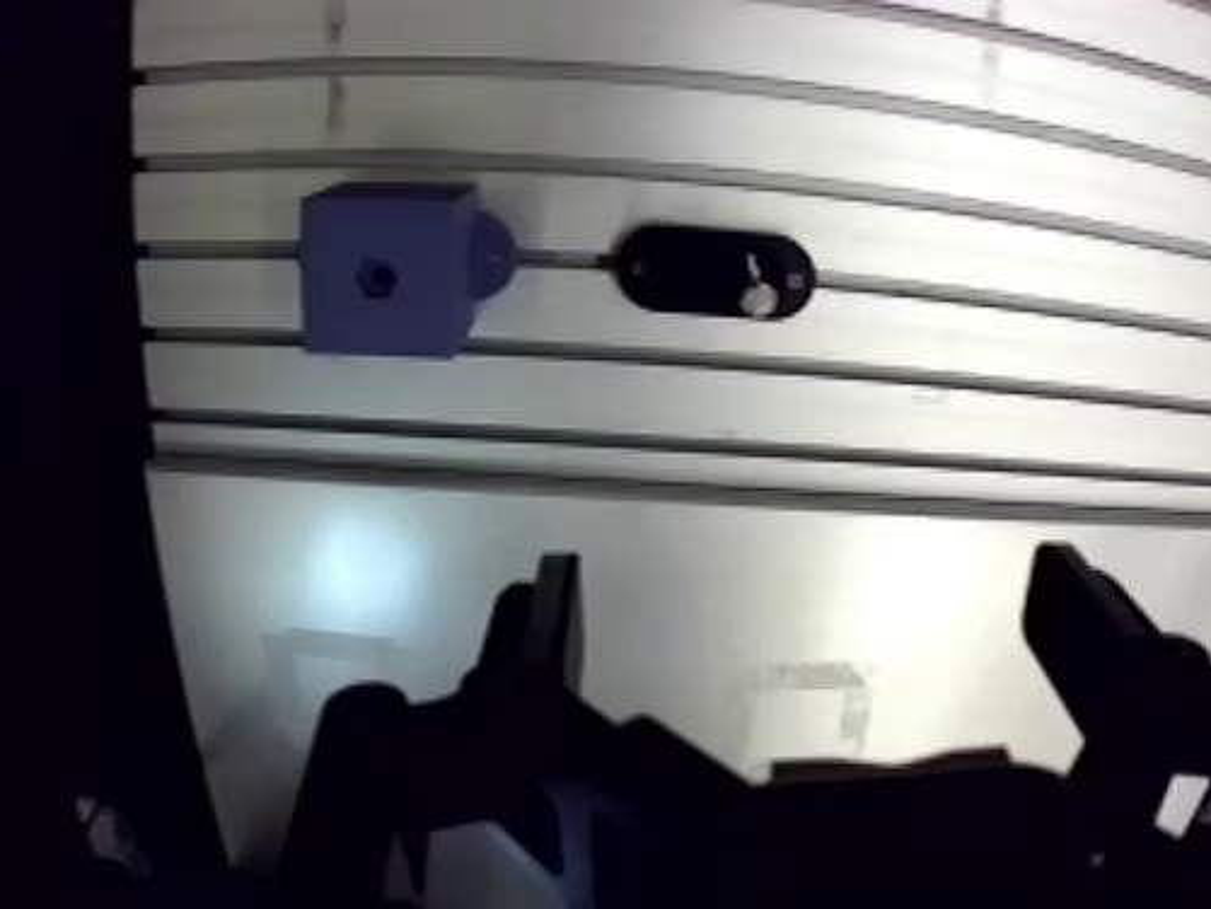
Q1. As a shutter curtain closes across the frame starting from the right, which is hidden last, the pale metal bolt near column 757, row 293 or the blue block near column 385, row 264?
A1. the blue block

Q2. If the blue block near column 385, row 264 and the pale metal bolt near column 757, row 293 were accidentally swapped, on which side of the blue block near column 385, row 264 would the pale metal bolt near column 757, row 293 then be, right or left?
A2. left

